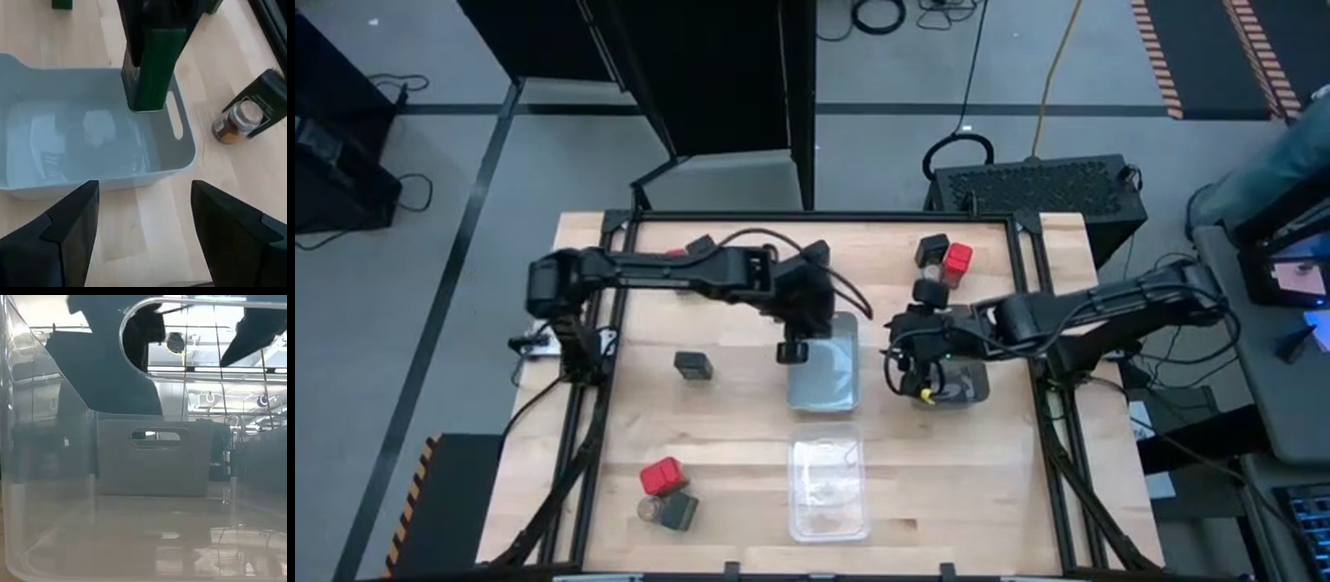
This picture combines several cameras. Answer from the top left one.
<question>Question for the scene: gripper goes 10 inches ahead in its facing direction — is the jar at pixel <237, 121> still beyond it? Return JSON.</question>
<answer>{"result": false}</answer>
<question>need to line up on the dark green spice block at pixel <154, 68>, how much each way
Answer in inches. Return JSON. Count right and up as positive.</question>
<answer>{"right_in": 0.6, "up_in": 1.6}</answer>
<question>how far left or right do the fingers have to go to be in line with the grey tray at pixel <79, 135>
Answer in inches. Return JSON. Count right as positive.</question>
<answer>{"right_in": -2.4}</answer>
<question>Determine if the jar at pixel <237, 121> is positioned left of the end effector. Return JSON.</question>
<answer>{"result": false}</answer>
<question>How far to go forward till I'm level with the grey tray at pixel <79, 135>? Answer in inches. Return JSON.</question>
<answer>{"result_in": 8.1}</answer>
<question>Does the TCP fall short of the dark green spice block at pixel <154, 68> after 5 inches along its heading? Return JSON.</question>
<answer>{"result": false}</answer>
